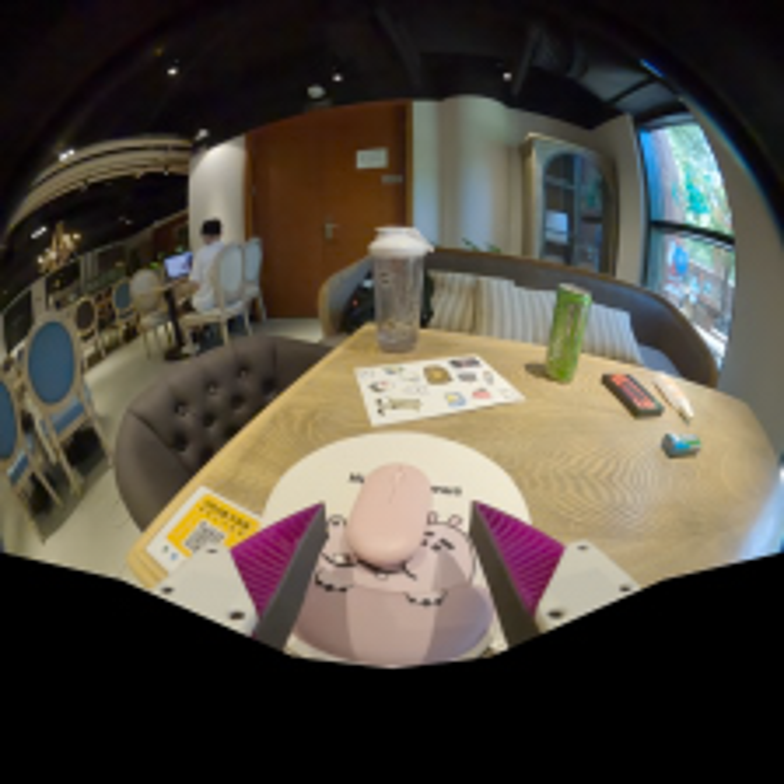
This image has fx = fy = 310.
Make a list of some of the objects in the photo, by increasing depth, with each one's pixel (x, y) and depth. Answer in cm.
1. pink computer mouse: [386, 523]; 20.9 cm
2. yellow QR code card: [204, 519]; 22.5 cm
3. round mouse pad: [330, 477]; 28.0 cm
4. green can: [572, 309]; 38.4 cm
5. white sticker sheet: [393, 393]; 41.9 cm
6. clear plastic bottle: [397, 253]; 44.0 cm
7. brown tufted chair: [173, 428]; 51.5 cm
8. striped cushion: [505, 309]; 115.1 cm
9. striped cushion: [453, 292]; 135.3 cm
10. blue upholstered chair: [229, 267]; 218.3 cm
11. blue upholstered chair: [253, 250]; 265.5 cm

